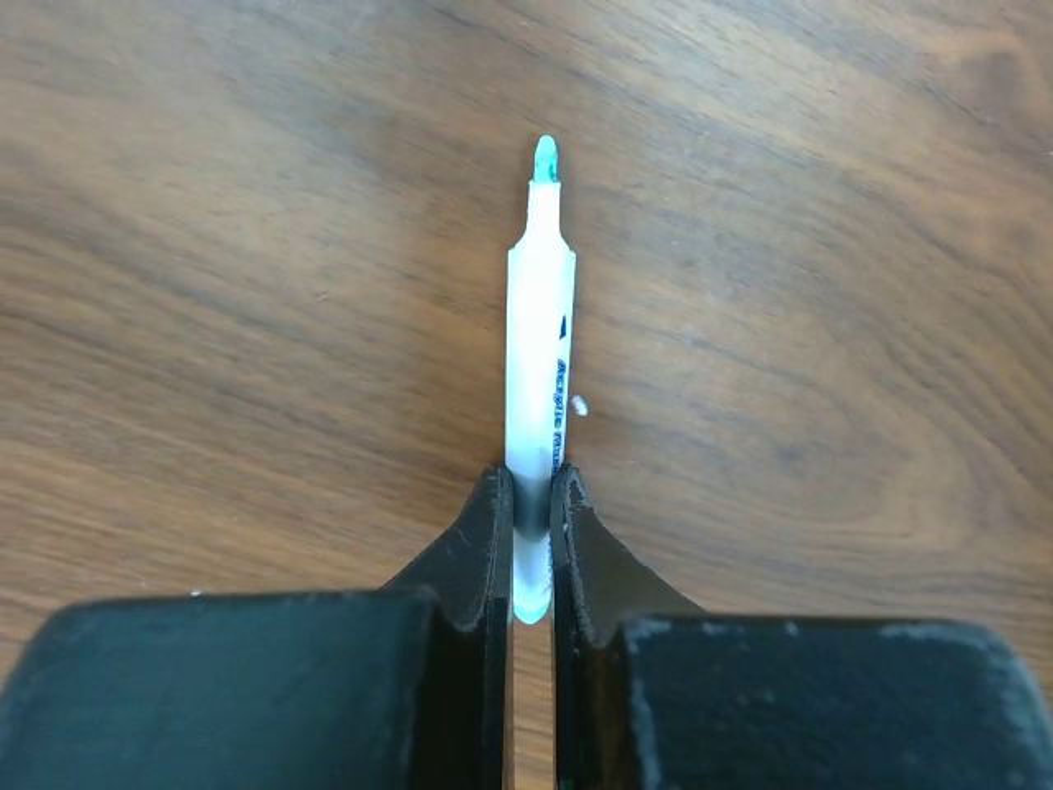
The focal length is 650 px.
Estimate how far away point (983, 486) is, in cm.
16.7
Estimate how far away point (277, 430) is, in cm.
14.5
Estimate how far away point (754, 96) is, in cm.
11.8
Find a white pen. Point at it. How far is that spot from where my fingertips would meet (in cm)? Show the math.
Where the fingertips would meet: pixel (533, 483), depth ≈ 14.9 cm
White pen: pixel (543, 262), depth ≈ 12.2 cm
Ahead = object depth - fingertip depth = 12.2 - 14.9 = -2.7 cm
Right of the fingertips ≈ 0.2 cm
Down from the fingertips ≈ -4.5 cm
Total distance = √(ahead² + right² + down²) = √((-2.7)² + 0.2² + (-4.5)²) = 5.3 cm
